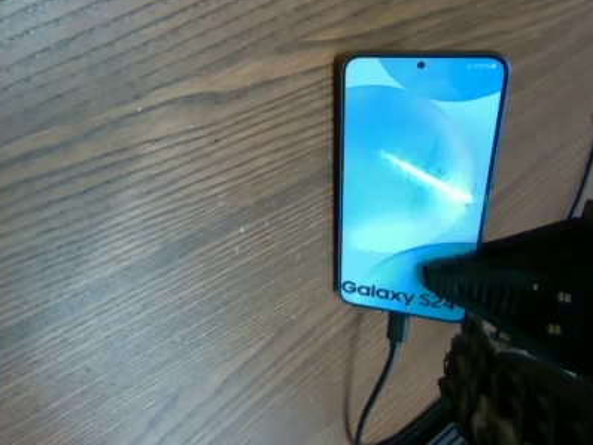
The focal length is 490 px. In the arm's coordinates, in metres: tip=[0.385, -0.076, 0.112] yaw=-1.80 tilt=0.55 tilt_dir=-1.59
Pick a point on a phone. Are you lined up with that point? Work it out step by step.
Phone: at (420, 100)
Spot straight below the gripper: (70, 170)
Gap right in the picture ~ 0.163 m
Gap up in the picture ~ 0.020 m
Picture right, in the arm's axes = (cos(yaw), sin(yaw)) = (cos(-1.80), sin(-1.80)) = (-0.227, -0.974)
Picture up, in the arm's axes = (-sin(yaw), cos(yaw)) = (0.974, -0.227)
Move = gap right * picture right + gap up * picture up = 0.163 * (-0.227, -0.974) + 0.020 * (0.974, -0.227) = (-0.018, -0.163) m
Target = tip + move = (0.385, -0.076) + (-0.018, -0.163) = (0.367, -0.239) m
Length of the move = sqrt((-0.018)**2 + (-0.163)**2) = 0.164 m
Lined up (within 0.02 m)? 0.164 >= 0.02, so no
